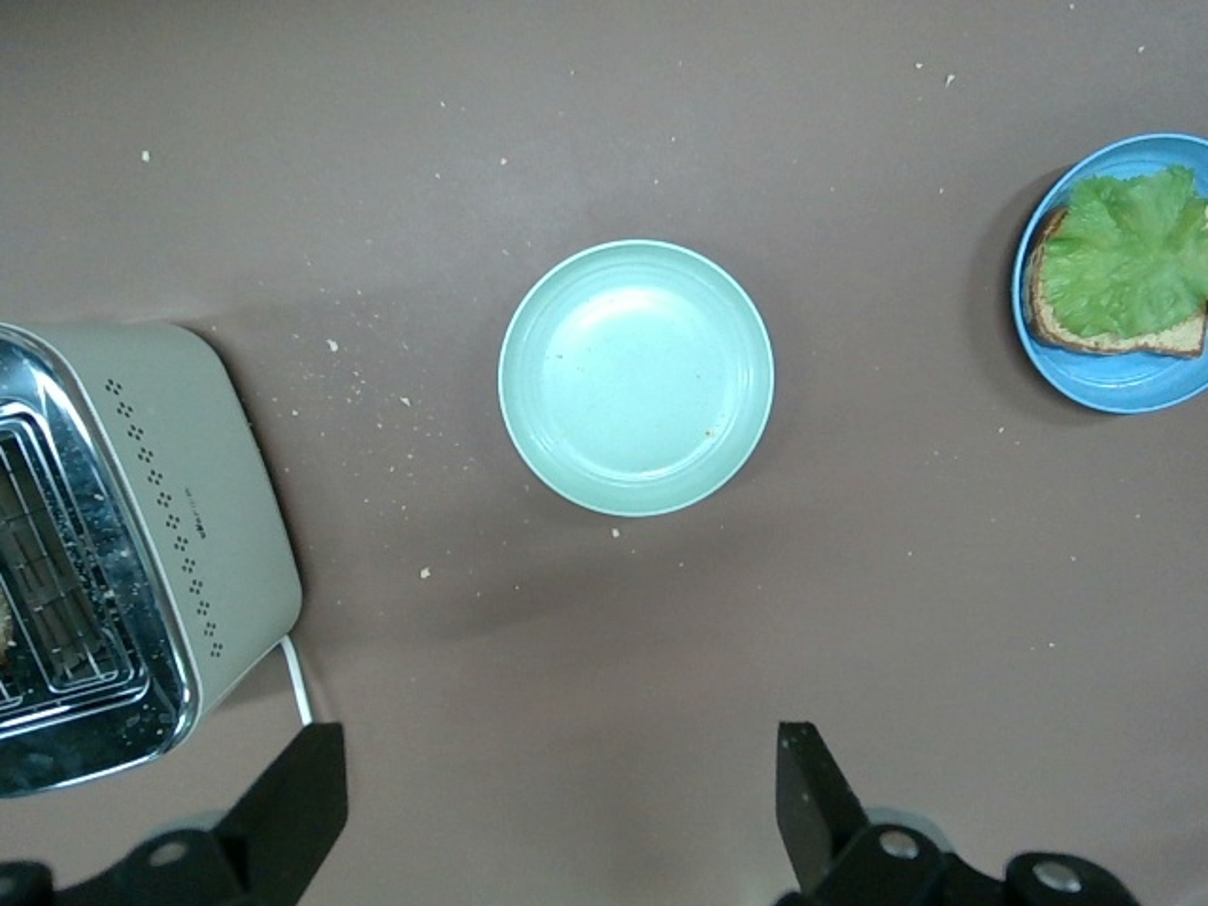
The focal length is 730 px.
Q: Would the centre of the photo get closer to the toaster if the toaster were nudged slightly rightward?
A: Yes.
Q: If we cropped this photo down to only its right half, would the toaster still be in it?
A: No.
